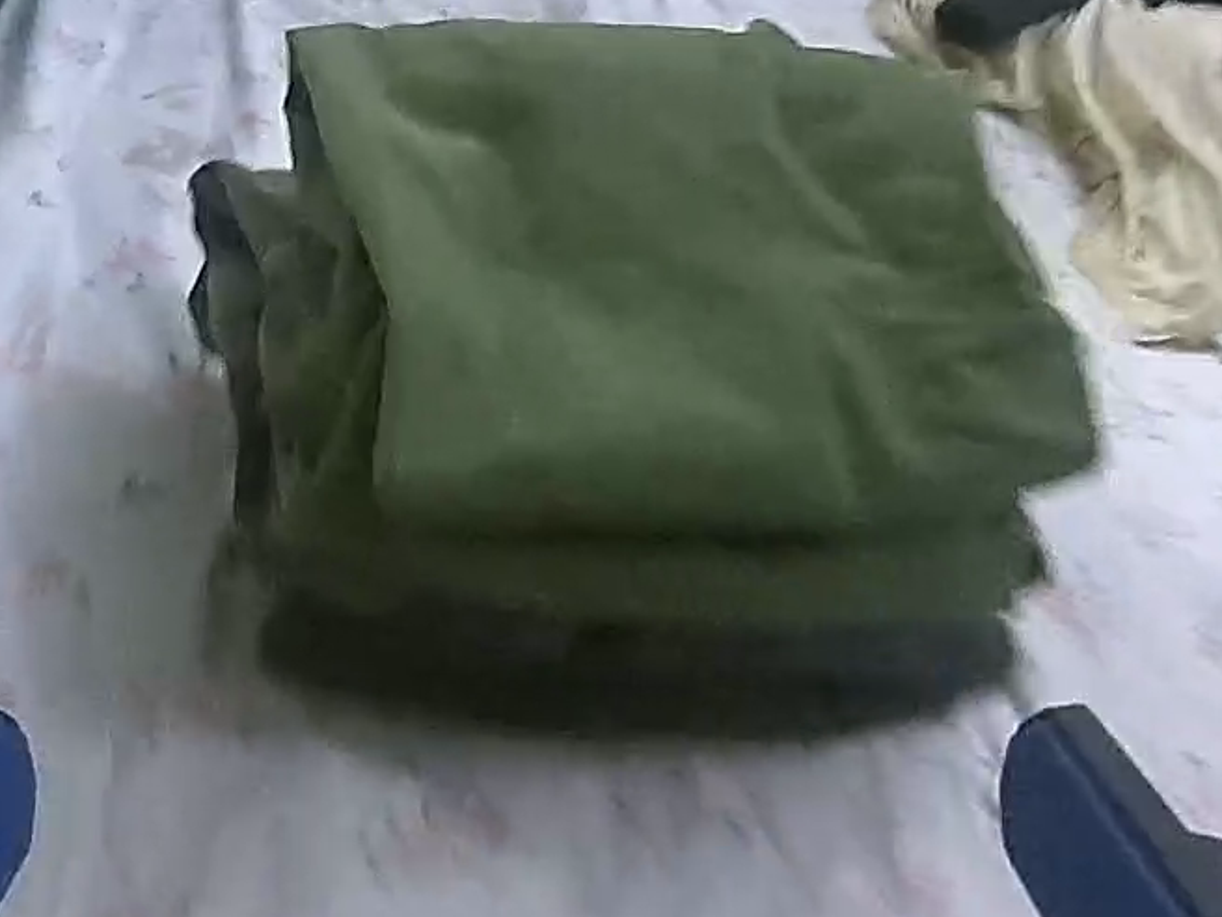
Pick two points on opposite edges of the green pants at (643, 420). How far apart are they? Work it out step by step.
True size: about 26.6 cm
Opposite edges: (639, 733), (649, 27)
Size in the image = sqrt((649 - 639)^2 + (733 - 27)^2) = 706 px
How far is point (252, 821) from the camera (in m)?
0.355
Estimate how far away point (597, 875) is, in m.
0.367
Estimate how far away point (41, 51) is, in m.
0.712
